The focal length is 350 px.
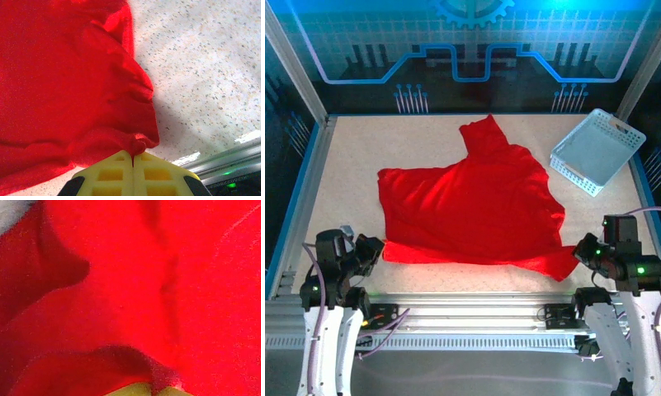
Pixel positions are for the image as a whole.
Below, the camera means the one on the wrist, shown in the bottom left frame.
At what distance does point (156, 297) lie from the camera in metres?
0.249

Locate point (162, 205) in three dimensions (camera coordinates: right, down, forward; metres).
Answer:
(0.021, -0.059, 0.219)

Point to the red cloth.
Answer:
(169,376)

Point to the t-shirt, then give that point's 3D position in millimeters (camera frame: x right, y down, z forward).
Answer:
(201,223), at (54, -57, 259)

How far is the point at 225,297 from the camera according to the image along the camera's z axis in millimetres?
330

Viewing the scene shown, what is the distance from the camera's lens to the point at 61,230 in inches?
6.93

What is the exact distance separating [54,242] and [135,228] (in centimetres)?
6.3

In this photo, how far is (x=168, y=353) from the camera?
274 mm

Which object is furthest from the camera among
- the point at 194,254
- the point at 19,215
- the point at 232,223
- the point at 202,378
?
the point at 202,378

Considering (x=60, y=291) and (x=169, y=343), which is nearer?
(x=60, y=291)

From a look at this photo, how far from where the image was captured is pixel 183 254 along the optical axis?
0.250 metres

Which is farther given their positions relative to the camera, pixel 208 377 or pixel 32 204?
pixel 208 377

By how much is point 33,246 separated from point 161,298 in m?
0.110

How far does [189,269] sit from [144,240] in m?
0.052

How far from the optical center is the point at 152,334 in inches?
9.95

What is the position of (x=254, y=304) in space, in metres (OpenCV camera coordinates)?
(0.139, 0.008, 0.387)

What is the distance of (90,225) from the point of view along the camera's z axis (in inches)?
7.57

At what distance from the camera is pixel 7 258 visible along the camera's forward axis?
0.539 ft

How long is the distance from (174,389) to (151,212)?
6.08 inches
